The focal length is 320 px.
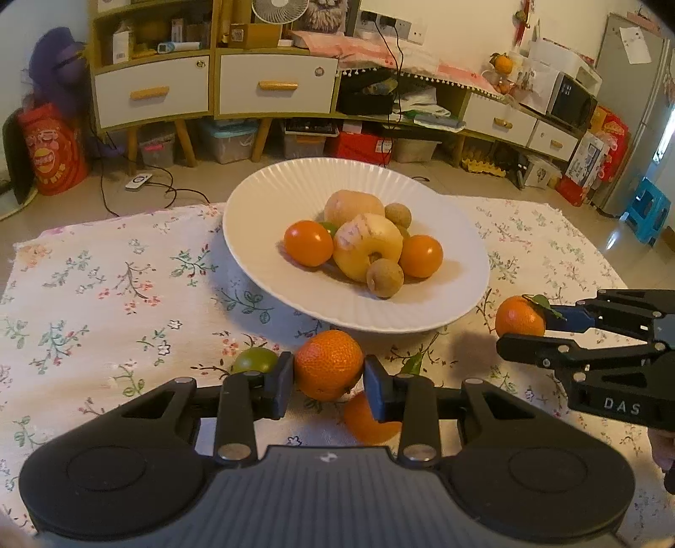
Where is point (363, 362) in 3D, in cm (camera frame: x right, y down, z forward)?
(1.7, 3.6, 14.7)

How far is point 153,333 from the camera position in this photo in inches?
7.06

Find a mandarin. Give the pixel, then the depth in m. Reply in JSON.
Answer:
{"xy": [328, 362], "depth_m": 0.141}

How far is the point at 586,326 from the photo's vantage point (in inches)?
6.11

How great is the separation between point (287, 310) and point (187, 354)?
0.076 meters

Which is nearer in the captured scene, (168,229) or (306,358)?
(306,358)

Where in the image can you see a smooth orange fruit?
(369, 421)

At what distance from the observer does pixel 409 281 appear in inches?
9.28

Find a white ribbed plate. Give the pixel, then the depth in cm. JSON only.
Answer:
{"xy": [261, 219], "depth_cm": 23.8}

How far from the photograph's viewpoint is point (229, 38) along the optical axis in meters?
0.688

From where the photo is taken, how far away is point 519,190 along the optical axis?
1305 millimetres

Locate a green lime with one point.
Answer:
[255, 360]

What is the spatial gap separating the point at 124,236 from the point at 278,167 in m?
0.157

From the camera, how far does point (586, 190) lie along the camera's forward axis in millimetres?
1346

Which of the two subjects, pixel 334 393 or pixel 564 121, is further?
pixel 564 121

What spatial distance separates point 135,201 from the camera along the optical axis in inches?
31.14

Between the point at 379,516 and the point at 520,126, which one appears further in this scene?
the point at 520,126

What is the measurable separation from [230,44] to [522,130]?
4.224 feet

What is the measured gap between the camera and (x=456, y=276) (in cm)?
22.9

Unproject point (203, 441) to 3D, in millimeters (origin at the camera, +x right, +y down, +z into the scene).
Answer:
(-66, 82, 144)

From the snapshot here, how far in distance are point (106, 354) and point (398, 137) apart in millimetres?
1161
